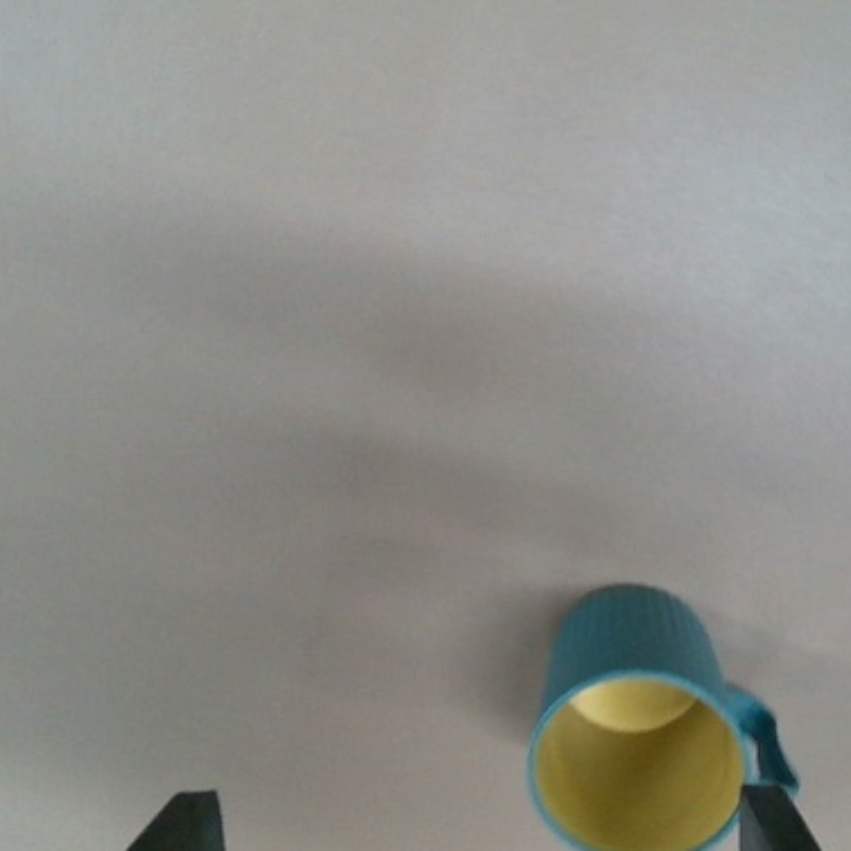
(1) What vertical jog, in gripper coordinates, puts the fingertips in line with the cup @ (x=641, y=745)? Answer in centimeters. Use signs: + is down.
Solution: 8.7
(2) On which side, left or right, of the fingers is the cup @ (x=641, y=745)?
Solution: right
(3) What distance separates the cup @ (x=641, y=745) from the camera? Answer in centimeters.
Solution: 39.9
